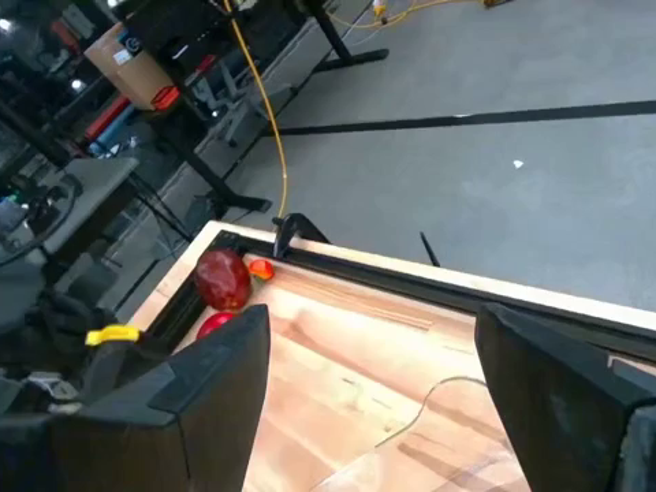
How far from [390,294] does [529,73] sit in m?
1.99

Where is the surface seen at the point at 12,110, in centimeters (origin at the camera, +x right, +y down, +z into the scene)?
(-81.1, -35.0, 115.4)

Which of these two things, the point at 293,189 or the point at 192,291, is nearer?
the point at 192,291

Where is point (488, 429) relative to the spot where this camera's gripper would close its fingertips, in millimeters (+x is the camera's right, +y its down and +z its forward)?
(116, 129, 243)

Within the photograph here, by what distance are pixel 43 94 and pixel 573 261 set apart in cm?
355.6

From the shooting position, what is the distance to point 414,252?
173.2 cm

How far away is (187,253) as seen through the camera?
2.752 ft

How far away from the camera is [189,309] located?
0.69 metres

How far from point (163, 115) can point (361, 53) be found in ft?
5.50

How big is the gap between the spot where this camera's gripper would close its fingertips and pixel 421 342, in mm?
348

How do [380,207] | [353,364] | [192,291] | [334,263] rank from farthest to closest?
[380,207], [192,291], [334,263], [353,364]

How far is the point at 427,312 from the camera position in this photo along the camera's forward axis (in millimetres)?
457

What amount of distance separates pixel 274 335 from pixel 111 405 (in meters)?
0.51

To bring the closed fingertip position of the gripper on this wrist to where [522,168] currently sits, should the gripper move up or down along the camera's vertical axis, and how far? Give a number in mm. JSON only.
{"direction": "up", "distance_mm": 319}

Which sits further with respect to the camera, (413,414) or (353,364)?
(353,364)

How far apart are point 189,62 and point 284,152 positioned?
940mm

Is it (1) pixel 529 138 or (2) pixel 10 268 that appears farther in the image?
(1) pixel 529 138

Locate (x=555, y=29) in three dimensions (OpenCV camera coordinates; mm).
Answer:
(1137, -1081, 2177)

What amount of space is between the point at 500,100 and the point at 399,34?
1.39 meters

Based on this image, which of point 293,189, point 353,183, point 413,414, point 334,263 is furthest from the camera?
point 293,189

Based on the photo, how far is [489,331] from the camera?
96 millimetres

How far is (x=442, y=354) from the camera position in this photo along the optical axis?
0.42m

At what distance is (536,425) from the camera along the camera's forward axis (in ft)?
0.26

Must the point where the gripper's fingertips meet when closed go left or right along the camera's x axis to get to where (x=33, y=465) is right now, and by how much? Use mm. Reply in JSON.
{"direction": "left", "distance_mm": 37}

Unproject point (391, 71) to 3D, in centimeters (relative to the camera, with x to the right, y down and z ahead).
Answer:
(41.1, -112.0, 284.5)

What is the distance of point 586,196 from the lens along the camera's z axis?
1.47 m

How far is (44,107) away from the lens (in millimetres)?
3229
